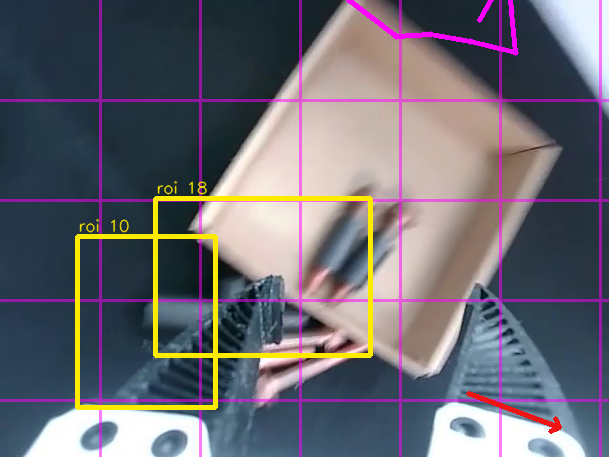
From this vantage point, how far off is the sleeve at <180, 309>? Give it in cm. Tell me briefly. 24.2 centimetres from the camera.
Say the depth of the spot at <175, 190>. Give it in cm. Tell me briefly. It's roughly 26.1 centimetres from the lens.
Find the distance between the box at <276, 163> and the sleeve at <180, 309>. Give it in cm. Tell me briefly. About 10.2 centimetres, straight-line.
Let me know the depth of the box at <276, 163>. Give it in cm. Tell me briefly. The box at <276, 163> sits about 26.4 centimetres away.
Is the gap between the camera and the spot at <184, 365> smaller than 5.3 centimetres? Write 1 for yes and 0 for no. 0
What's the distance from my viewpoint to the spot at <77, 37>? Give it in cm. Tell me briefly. I'd estimate 25.2 centimetres.
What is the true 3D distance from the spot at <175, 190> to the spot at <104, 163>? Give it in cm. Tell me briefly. Best guess: 4.4 centimetres.
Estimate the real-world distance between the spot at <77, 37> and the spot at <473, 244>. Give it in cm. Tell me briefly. 26.9 centimetres
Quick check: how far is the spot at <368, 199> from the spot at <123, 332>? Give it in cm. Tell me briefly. I'd say 16.6 centimetres.
